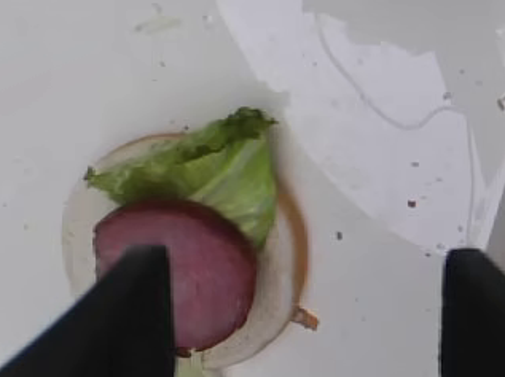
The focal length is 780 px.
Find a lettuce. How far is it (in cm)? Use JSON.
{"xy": [217, 166], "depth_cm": 26.0}
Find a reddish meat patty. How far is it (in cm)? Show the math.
Position in the image: (214, 269)
Edges: (121, 208), (244, 322)
Apparent span = √((244 - 121)² + (322 - 208)²) = 168 px
Physical span ≈ 5.9 cm
Depth = focal length × physical span / apparent span = 780 × 5.9 / 168 = 27.4 cm
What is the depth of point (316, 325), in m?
0.304
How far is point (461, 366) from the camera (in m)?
0.106
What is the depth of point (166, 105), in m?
0.289
